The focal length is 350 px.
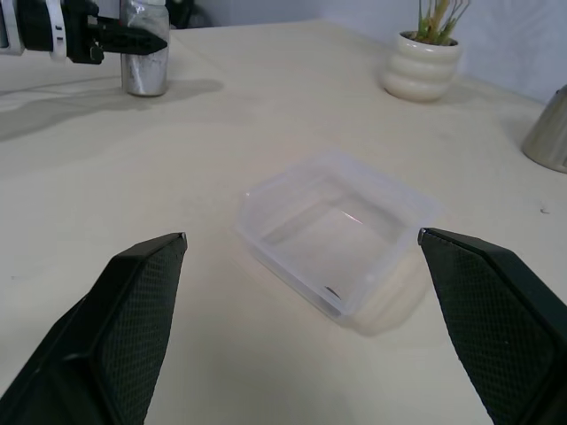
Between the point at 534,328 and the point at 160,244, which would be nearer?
the point at 534,328

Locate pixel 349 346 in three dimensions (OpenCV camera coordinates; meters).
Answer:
(0.041, 0.076, 0.199)

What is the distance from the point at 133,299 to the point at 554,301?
0.078m

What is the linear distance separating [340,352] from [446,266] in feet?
0.409

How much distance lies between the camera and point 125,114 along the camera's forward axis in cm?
38.6

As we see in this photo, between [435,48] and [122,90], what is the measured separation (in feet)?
1.325

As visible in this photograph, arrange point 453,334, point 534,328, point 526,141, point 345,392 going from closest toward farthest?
point 534,328, point 453,334, point 345,392, point 526,141

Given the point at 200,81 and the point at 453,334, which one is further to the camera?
the point at 200,81

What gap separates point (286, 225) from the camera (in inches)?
10.73

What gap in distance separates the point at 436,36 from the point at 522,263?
50.4 cm

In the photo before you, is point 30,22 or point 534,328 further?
point 30,22

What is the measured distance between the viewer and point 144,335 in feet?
0.234

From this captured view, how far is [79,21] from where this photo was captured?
31.1 cm

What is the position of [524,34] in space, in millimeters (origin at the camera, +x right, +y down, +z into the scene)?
(395, -287, 553)

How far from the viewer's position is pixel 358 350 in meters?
0.197

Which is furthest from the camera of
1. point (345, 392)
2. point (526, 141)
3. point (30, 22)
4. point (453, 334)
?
point (526, 141)

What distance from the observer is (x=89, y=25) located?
1.042 ft

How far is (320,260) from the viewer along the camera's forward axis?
24.7cm

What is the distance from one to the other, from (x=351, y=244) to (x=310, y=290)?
5.9 centimetres

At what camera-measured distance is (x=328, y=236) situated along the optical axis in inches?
10.54

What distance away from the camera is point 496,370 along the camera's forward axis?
6.9cm

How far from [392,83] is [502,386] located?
0.506 m

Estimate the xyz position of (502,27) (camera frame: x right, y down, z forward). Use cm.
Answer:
(37.0, -30.6, 56.9)
